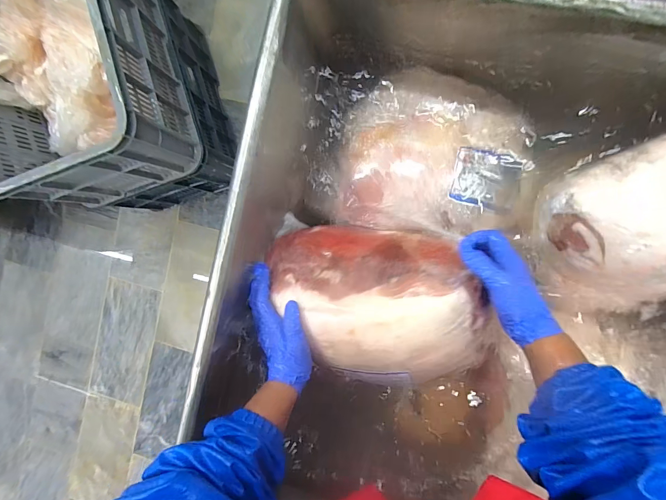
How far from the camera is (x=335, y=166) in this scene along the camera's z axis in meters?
0.505

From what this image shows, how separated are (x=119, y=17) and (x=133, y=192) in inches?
14.85

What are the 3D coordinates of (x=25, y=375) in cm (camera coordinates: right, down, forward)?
(-109.3, 44.3, 126.6)

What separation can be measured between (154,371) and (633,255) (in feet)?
4.284

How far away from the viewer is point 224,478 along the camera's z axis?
0.313 m

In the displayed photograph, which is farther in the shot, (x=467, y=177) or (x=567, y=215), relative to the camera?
(x=467, y=177)

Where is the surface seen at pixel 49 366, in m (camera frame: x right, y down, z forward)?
(-1.006, 0.411, 1.267)

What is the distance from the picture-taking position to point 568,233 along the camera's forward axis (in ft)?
1.395

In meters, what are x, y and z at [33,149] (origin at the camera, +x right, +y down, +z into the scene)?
(-0.689, -0.231, 0.821)

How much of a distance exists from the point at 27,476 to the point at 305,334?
62.96 inches

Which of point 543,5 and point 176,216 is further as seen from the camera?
point 176,216

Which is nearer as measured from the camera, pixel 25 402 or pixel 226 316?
pixel 226 316

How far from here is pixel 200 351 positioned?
1.300ft

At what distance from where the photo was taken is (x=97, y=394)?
1234mm

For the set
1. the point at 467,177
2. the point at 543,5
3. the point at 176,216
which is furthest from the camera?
the point at 176,216

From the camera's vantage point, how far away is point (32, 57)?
0.710m

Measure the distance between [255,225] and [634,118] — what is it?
0.477 meters

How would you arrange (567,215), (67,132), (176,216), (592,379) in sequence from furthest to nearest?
(176,216) → (67,132) → (567,215) → (592,379)

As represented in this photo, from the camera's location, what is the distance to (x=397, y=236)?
0.470m

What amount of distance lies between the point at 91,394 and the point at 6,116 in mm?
936

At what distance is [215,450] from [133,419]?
115.2cm

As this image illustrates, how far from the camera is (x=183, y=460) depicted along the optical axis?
321 millimetres

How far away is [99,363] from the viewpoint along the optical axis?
1230mm
